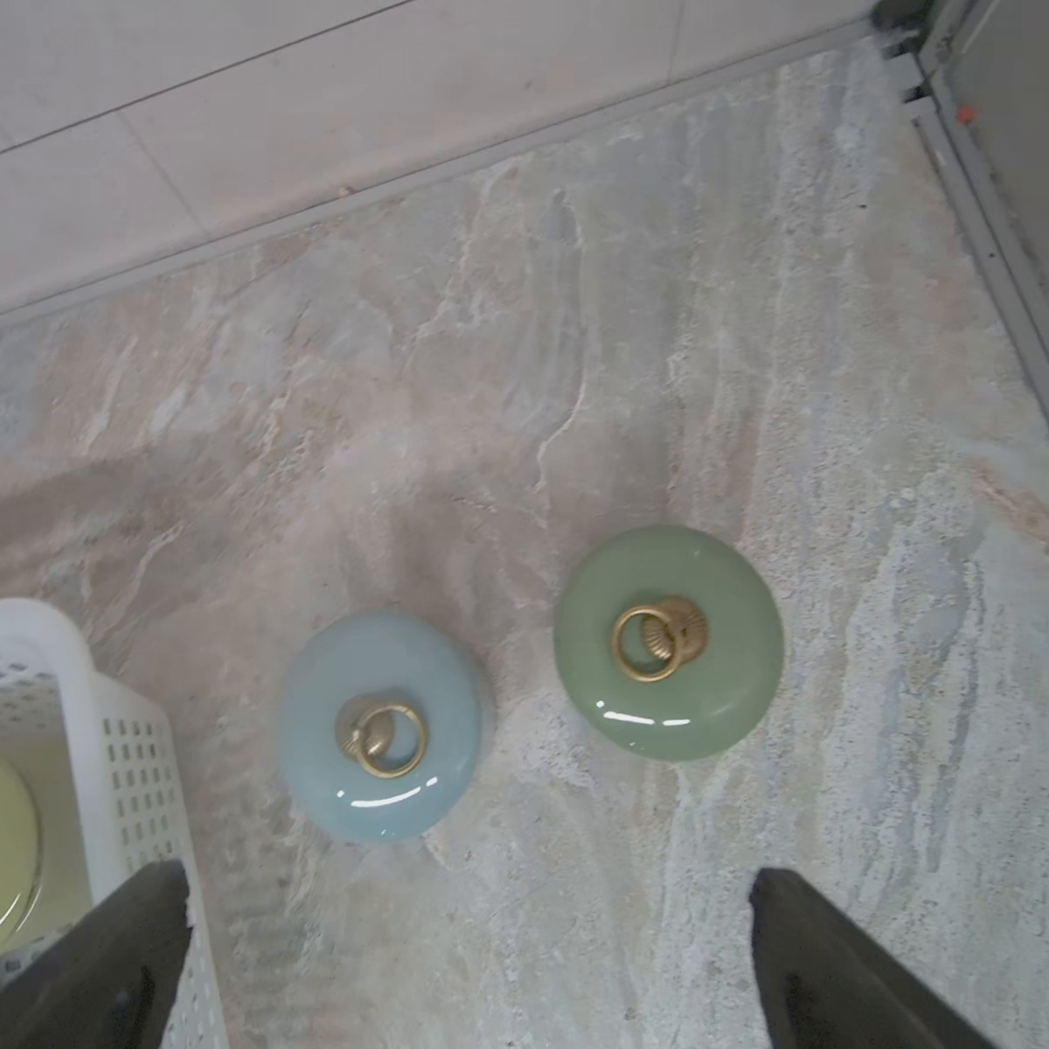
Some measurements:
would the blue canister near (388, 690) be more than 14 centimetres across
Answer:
no
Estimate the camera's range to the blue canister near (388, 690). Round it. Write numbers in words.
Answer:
twenty-two centimetres
